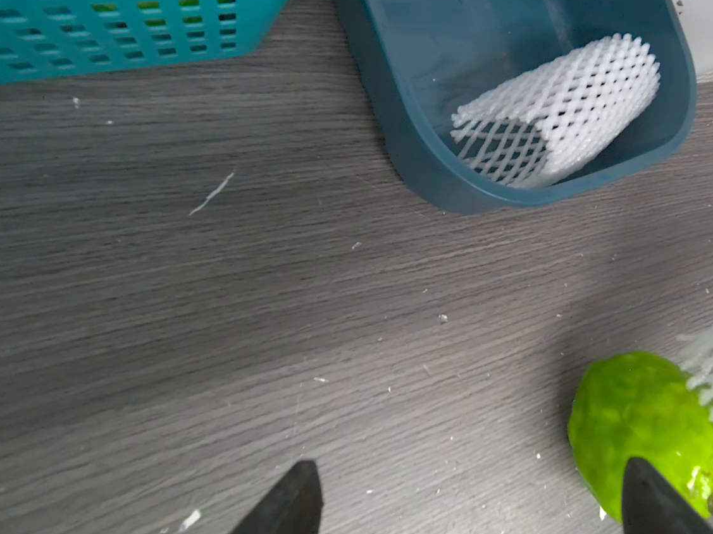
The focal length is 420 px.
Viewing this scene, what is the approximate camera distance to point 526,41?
0.229m

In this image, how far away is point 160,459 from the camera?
17.9 cm

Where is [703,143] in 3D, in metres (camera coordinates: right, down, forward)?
(0.253, -0.085, 0.257)

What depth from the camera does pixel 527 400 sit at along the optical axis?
206mm

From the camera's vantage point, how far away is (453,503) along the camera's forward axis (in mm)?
193

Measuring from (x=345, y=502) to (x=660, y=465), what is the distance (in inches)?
5.03

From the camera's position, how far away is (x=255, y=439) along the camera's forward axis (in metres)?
0.185

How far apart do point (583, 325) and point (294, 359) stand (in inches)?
6.02

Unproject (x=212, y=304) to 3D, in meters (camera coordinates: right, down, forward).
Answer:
(-0.054, 0.013, 0.189)

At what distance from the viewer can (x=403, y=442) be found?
0.634ft

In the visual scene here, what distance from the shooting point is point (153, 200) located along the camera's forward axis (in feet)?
0.627

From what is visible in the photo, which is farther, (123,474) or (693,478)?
(123,474)

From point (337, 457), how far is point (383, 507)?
0.096 ft

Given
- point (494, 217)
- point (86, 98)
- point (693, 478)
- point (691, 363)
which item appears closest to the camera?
point (693, 478)

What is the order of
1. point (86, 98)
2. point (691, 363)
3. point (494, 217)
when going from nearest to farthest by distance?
point (691, 363) < point (86, 98) < point (494, 217)

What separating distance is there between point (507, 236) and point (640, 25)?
128 millimetres

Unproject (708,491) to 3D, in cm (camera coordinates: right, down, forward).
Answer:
(13.4, 8.2, 13.9)

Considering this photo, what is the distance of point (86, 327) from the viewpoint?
181mm

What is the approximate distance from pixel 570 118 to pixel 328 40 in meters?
0.124

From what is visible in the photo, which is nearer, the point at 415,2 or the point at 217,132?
the point at 217,132

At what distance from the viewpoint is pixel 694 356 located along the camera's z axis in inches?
6.39

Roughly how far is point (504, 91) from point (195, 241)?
5.66 inches

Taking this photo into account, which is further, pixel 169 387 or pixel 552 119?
pixel 169 387
